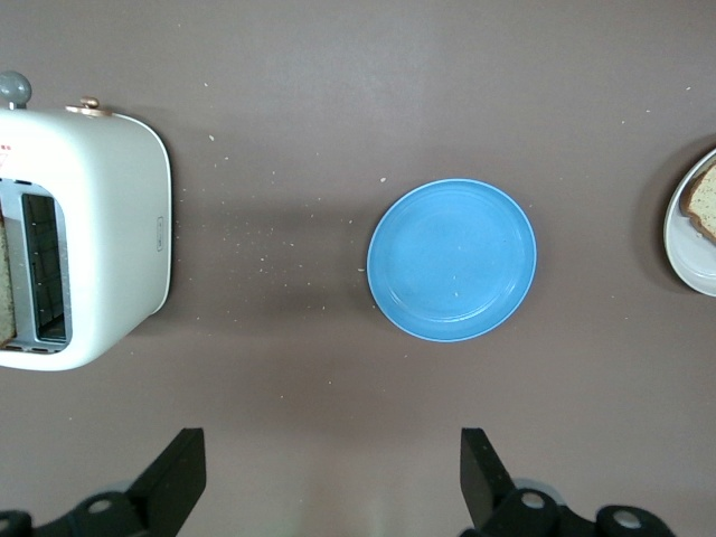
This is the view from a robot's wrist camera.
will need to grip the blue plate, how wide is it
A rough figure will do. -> Something like 200 mm.
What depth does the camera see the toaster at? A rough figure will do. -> Close to 360 mm.
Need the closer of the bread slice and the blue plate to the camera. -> That would be the bread slice.
